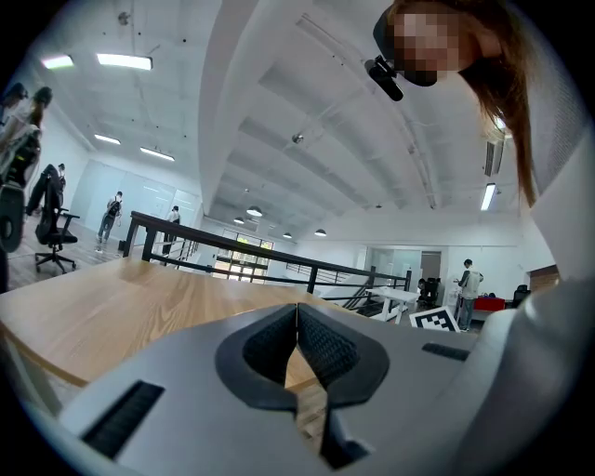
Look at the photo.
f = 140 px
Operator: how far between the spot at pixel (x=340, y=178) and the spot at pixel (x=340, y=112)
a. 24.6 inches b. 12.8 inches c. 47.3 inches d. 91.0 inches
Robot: d
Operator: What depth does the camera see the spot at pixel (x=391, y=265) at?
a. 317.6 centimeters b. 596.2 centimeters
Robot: b
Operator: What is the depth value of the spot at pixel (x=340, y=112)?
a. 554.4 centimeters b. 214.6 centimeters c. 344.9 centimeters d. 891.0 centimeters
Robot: b
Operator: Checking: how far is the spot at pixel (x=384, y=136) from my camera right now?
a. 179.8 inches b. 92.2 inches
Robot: b
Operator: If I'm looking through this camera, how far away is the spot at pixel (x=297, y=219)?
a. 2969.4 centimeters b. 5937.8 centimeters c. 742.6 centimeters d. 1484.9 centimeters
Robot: c
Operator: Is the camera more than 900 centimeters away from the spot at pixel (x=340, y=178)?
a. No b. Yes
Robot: a
